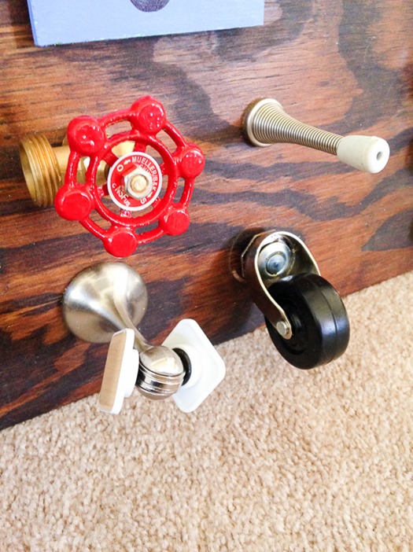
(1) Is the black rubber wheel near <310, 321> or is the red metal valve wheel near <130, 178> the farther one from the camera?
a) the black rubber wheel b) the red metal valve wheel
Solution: a
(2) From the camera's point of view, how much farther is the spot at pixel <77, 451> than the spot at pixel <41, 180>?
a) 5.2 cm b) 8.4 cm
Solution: a
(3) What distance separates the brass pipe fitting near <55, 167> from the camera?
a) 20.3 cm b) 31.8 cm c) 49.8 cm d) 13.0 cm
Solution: b
